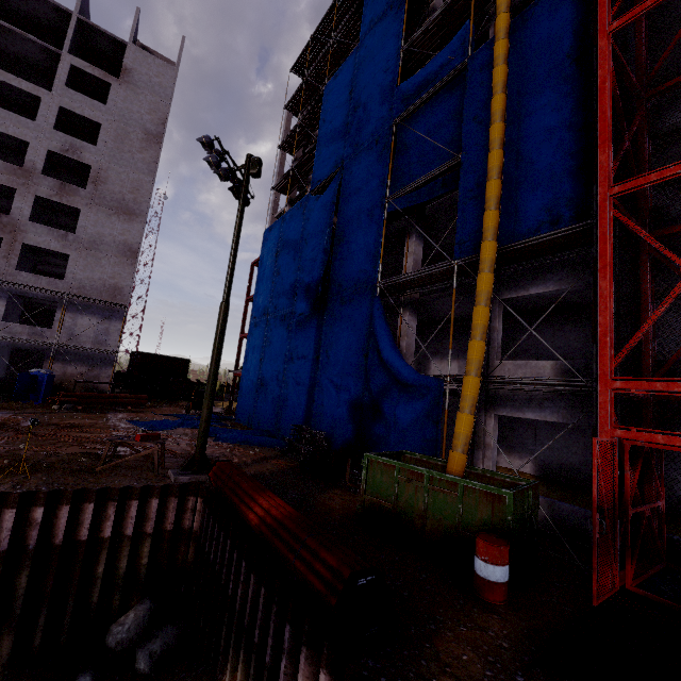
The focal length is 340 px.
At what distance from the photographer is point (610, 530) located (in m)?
5.88

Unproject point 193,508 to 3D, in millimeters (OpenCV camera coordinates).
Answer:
(-4365, 4964, 10086)

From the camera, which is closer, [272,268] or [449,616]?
[449,616]

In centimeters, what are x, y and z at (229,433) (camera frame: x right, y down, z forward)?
(-611, 512, 1872)

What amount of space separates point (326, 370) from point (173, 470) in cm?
811

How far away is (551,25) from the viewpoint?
399 inches

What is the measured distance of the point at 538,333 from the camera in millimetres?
14633

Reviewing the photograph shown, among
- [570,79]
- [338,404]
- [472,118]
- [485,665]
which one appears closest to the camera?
[485,665]

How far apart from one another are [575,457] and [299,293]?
50.1 feet

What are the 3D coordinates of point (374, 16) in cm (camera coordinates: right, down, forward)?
(193, -1861, 1956)

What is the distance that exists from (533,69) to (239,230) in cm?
1058

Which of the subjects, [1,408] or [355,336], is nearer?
[355,336]

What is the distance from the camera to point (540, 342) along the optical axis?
14531mm

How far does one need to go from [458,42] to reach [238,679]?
2030 centimetres

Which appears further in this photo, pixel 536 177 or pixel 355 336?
pixel 355 336

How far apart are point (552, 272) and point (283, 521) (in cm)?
1044

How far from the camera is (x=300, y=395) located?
61.3 feet

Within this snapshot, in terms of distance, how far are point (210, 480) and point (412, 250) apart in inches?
493

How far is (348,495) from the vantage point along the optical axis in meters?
10.8

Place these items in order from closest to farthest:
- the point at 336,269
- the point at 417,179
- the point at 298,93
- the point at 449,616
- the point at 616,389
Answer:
the point at 449,616 < the point at 616,389 < the point at 417,179 < the point at 336,269 < the point at 298,93

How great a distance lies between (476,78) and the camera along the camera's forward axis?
12.2 metres

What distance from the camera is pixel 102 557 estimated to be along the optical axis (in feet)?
28.9

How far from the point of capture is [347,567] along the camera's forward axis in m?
4.87
